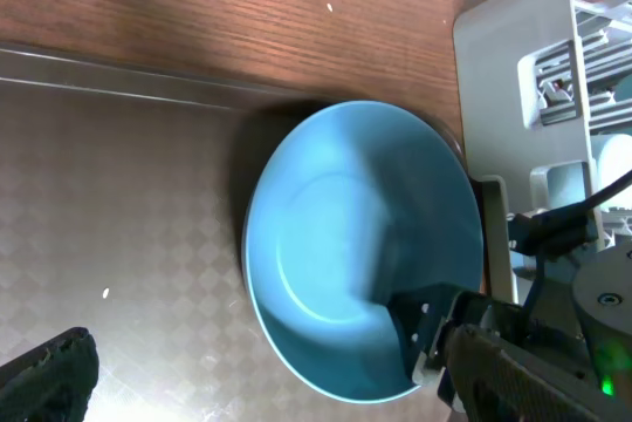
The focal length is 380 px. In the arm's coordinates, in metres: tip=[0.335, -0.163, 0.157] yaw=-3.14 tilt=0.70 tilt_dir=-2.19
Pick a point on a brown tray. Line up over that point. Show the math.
Brown tray: at (77, 165)
Spot straight below the gripper: (154, 285)
Error right in the image ≈ -0.048 m
Error up in the image ≈ 0.072 m
Image right, in the arm's axes = (cos(yaw), sin(yaw)) = (cos(-3.14), sin(-3.14)) = (-1.000, -0.002)
Image up, in the arm's axes = (-sin(yaw), cos(yaw)) = (0.002, -1.000)
Move = error right × image right + error up × image up = -0.048 × (-1.000, -0.002) + 0.072 × (0.002, -1.000) = (0.048, -0.072) m
Target = tip + move = (0.335, -0.163) + (0.048, -0.072) = (0.383, -0.235) m
Length of the move = √(0.048² + (-0.072)²) = 0.087 m
Already lined up (within 0.02 m)? 0.087 ≥ 0.02, so no
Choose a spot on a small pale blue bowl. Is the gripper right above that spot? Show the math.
Small pale blue bowl: at (364, 233)
Spot straight below the gripper: (154, 285)
Error right in the image ≈ 0.164 m
Error up in the image ≈ 0.036 m
Image right, in the arm's axes = (cos(yaw), sin(yaw)) = (cos(-3.14), sin(-3.14)) = (-1.000, -0.002)
Image up, in the arm's axes = (-sin(yaw), cos(yaw)) = (0.002, -1.000)
Move = error right × image right + error up × image up = 0.164 × (-1.000, -0.002) + 0.036 × (0.002, -1.000) = (-0.164, -0.036) m
Target = tip + move = (0.335, -0.163) + (-0.164, -0.036) = (0.171, -0.199) m
Length of the move = √((-0.164)² + (-0.036)²) = 0.168 m
Lined up (within 0.02 m)? 0.168 ≥ 0.02, so no
